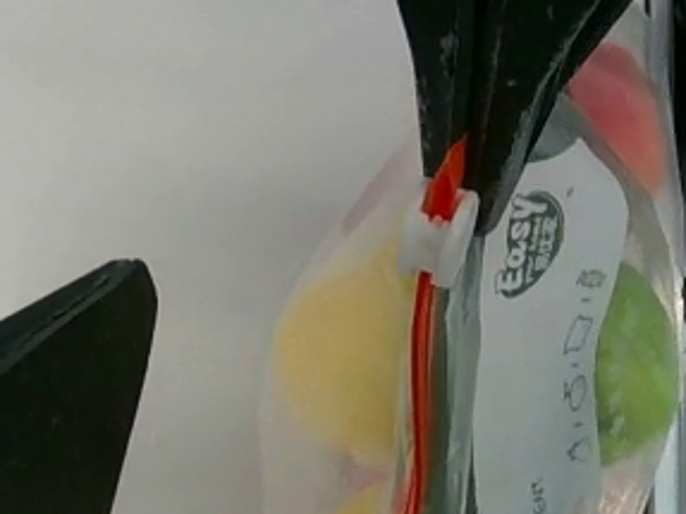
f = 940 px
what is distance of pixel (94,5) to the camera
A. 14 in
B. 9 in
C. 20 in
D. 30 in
C. 20 in

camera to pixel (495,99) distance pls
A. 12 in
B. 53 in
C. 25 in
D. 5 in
D. 5 in

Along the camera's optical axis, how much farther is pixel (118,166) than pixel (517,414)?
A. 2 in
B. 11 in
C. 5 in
B. 11 in

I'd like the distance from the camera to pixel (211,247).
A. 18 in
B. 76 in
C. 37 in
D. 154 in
A. 18 in

